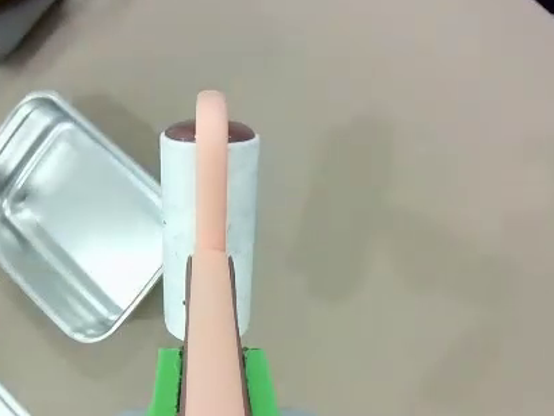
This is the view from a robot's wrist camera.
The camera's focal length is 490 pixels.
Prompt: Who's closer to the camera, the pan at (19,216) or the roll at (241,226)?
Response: The roll.

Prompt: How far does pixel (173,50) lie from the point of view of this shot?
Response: 0.407m.

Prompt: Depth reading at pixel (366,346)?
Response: 0.367m.

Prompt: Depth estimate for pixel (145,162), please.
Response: 0.398m.

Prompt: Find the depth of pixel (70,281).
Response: 0.385m.

